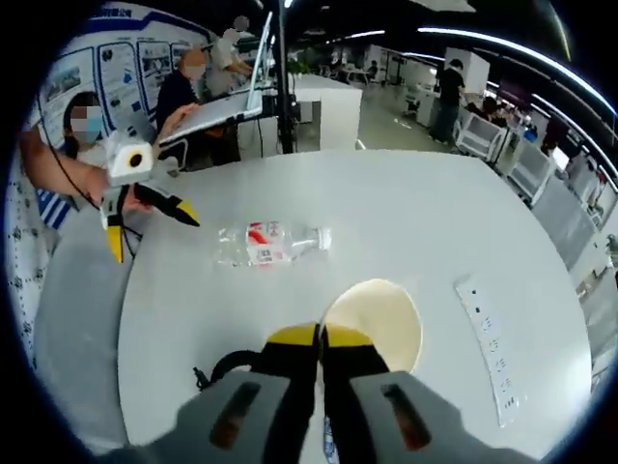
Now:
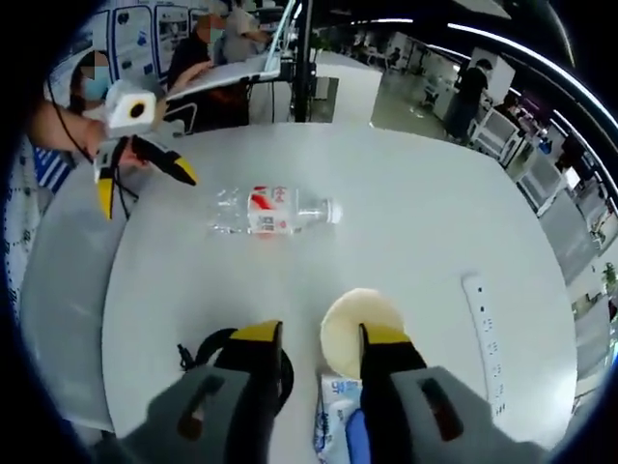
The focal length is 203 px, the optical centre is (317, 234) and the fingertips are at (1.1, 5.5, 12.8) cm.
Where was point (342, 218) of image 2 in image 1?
[332, 244]
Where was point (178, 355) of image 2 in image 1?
[194, 376]
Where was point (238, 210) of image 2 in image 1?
[238, 245]
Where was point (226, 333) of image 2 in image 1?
[240, 353]
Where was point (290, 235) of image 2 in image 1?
[287, 263]
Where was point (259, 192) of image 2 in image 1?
[255, 229]
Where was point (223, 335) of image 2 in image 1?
[237, 356]
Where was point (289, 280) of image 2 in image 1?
[290, 303]
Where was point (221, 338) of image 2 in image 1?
[235, 358]
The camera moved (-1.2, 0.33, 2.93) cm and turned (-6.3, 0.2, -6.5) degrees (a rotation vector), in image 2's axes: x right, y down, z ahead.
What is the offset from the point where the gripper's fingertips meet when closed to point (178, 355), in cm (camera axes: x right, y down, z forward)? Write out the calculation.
Same point in image 1: (194, 376)
Lens distortion: too large to triangulate
Estimated depth ≈ 16.5 cm
Right of the camera ≈ -16.5 cm
Down from the camera ≈ 14.3 cm
Offset = (right, down, depth) − fingertips = (-16.5, 14.3, 16.5) − (1.1, 5.5, 12.8) = (-17.6, 8.8, 3.7) cm
Between the fingers? no
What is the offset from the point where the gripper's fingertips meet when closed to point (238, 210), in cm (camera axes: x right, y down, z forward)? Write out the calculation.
Same point in image 1: (238, 245)
Lens distortion: small
Without the rotation = (238, 245) rotated by (6.3, -0.2, 6.5) degrees = (238, 214)
Parallax in y = 214 − 210 = 4 px, too small to triangulate
Estimated depth ≈ 23.0 cm
Right of the camera ≈ -9.5 cm
Down from the camera ≈ -2.9 cm
Offset = (right, down, depth) − fingertips = (-9.5, -2.9, 23.0) − (1.1, 5.5, 12.8) = (-10.6, -8.4, 10.2) cm
Between the fingers? no
